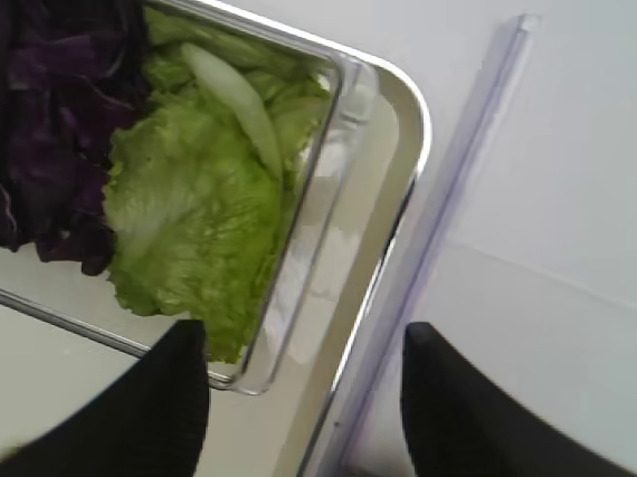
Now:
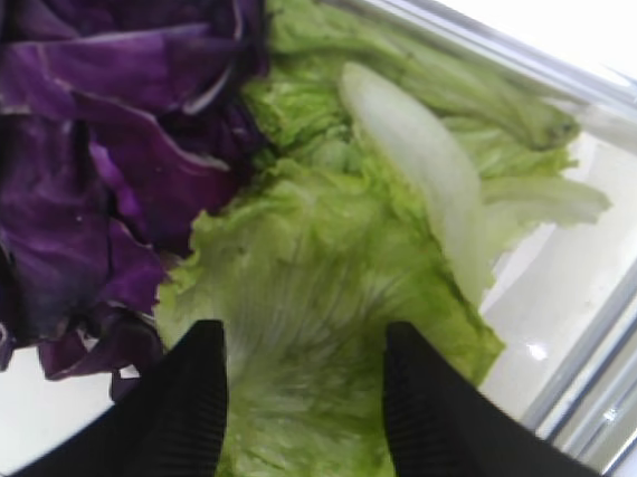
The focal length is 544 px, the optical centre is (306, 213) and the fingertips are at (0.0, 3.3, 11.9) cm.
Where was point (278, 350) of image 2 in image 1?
[174, 217]
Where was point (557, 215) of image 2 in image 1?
[312, 120]
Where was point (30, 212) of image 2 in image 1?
[29, 151]
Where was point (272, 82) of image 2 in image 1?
[155, 61]
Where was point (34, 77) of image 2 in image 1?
[27, 65]
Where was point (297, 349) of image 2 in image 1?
[184, 214]
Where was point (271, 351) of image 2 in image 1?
[170, 219]
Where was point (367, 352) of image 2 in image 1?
[222, 209]
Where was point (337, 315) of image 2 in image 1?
[203, 190]
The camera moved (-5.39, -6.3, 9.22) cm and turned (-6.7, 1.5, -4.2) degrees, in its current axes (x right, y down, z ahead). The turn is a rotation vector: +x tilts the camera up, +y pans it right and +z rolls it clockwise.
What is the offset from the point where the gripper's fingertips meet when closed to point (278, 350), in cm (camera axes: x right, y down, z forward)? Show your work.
Match in image 1: (174, 217)
Lens distortion: small
Without the rotation = (174, 217) rotated by (6.7, -1.5, 4.2) degrees = (160, 143)
Disparity in y = 143 - 350 = -207 px
Pixels from centre = 143 - 213 = -70 px
Depth = (focal length × move down - pixels from centre × move ahead) / disparity = (544 × (-6.3) - (-70) × 9.22) / (-207) = (-3427.2 - (-645.4)) / (-207) = -2781.8 / (-207) = 13.4 cm
Right of the camera = (x - centre x) × depth / focal length = (278 - 306) × 13.4 / 544 = -0.7 cm
Down from the camera = (y - centre y) × depth / focal length = (350 - 213) × 13.4 / 544 = 3.4 cm
Offset = (right, down, depth) - fingertips = (-0.7, 3.4, 13.4) - (0.0, 3.3, 11.9) = (-0.7, 0.1, 1.5) cm
Between the fingers? maybe
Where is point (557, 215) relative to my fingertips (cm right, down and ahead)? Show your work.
Match in image 1: (312, 120)
Lens distortion: small
Without the rotation = (312, 120) rotated by (6.7, -1.5, 4.2) degrees = (307, 53)
Disparity in x = 307 - 557 = -250 px
Pixels from centre = 307 - 306 = 1 px
Depth = (focal length × move right - pixels from centre × move ahead) / disparity = (544 × (-5.39) - 1 × 9.22) / (-250) = (-2932.16 - 9.22) / (-250) = -2941.38 / (-250) = 11.8 cm
Right of the camera = (x - centre x) × depth / focal length = (557 - 306) × 11.8 / 544 = 5.4 cm
Down from the camera = (y - centre y) × depth / focal length = (215 - 213) × 11.8 / 544 = 0.0 cm
Offset = (right, down, depth) - fingertips = (5.4, 0.0, 11.8) - (0.0, 3.3, 11.9) = (5.4, -3.3, -0.1) cm
Between the fingers? no
